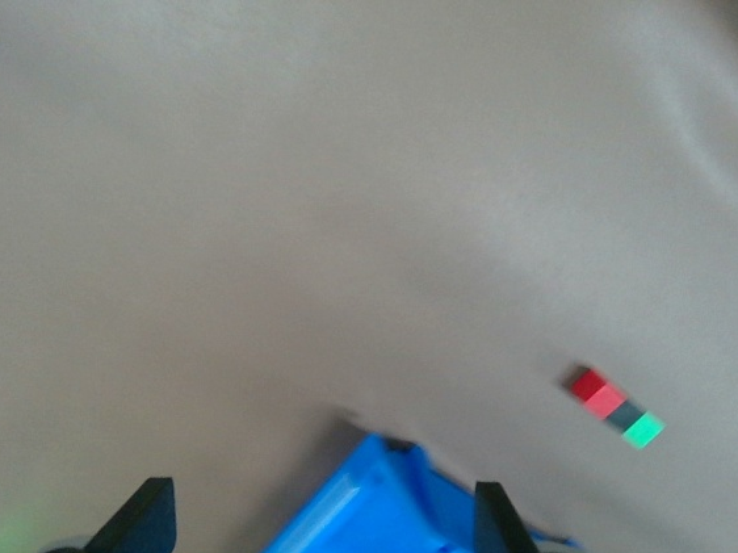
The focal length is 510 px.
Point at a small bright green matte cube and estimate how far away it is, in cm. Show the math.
Position in the image: (649, 426)
Endpoints: (631, 443), (657, 419)
Span in the image = sqrt((657 - 631)**2 + (443 - 419)**2) = 35 px
True span ~ 3.9 cm
Depth = focal length * true span / span in the image = 510 * 3.9 / 35 = 56.8 cm
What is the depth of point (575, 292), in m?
0.516
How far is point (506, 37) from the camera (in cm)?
42.9
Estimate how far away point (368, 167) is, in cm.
46.2
